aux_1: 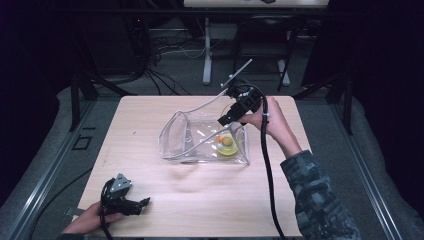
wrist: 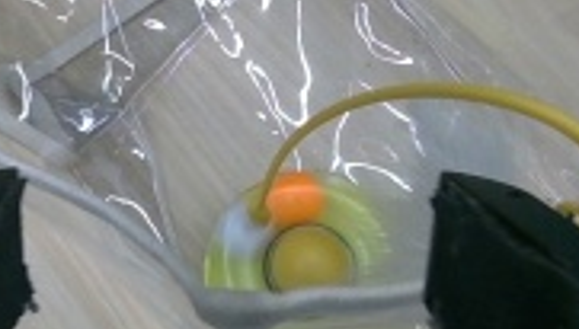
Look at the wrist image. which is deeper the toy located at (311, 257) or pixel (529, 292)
The toy located at (311, 257)
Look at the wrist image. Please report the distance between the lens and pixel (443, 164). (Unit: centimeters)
Approximately 36.8cm
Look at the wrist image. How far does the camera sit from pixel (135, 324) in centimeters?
Approximately 32.5cm
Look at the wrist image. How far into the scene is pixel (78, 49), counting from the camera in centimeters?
Approximately 35.4cm
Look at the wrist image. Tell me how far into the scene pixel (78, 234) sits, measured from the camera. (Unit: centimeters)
Approximately 33.3cm
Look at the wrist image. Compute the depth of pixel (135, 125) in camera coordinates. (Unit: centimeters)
Approximately 34.9cm
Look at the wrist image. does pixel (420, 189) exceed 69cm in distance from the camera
No
